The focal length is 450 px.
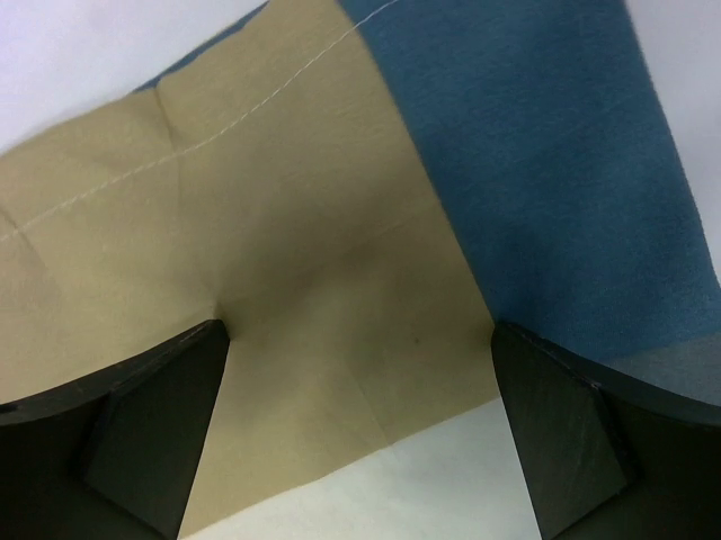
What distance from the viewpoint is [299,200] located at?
0.14 metres

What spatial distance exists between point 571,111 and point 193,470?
14.6cm

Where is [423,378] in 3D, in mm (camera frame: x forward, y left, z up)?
(150, -22, -37)

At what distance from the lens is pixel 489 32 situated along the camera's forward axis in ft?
0.40

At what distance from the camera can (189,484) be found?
4.67 inches

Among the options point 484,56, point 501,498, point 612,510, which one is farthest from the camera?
point 501,498

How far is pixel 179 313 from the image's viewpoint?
0.478 ft

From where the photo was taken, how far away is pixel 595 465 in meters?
0.08

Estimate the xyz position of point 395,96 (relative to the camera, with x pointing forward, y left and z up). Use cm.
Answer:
(12.7, -1.1, 4.9)

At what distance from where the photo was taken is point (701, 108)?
124mm

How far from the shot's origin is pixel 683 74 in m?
0.12

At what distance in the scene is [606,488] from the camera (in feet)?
0.26

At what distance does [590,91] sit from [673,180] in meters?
0.04

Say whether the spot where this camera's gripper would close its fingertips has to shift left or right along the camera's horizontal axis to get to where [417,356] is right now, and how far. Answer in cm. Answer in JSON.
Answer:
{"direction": "right", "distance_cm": 2.0}

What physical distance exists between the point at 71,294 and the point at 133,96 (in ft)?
0.22

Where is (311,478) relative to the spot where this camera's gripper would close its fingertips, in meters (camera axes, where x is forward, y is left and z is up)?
(0.014, 0.017, -0.057)

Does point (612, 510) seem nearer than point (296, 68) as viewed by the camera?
Yes

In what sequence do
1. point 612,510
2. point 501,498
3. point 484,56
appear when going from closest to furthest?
point 612,510 < point 484,56 < point 501,498

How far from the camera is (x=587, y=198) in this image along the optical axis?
0.432 ft

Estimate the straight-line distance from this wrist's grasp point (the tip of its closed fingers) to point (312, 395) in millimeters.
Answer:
28

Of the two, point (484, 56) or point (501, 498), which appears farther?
point (501, 498)

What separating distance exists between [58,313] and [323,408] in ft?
0.31

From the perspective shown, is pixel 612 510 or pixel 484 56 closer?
pixel 612 510

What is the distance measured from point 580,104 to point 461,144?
3.5 cm

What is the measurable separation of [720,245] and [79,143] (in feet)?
0.65

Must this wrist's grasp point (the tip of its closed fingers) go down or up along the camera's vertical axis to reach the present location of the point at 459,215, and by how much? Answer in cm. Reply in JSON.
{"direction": "up", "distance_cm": 3.7}

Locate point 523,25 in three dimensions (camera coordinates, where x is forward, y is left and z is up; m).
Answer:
(0.120, -0.045, 0.066)
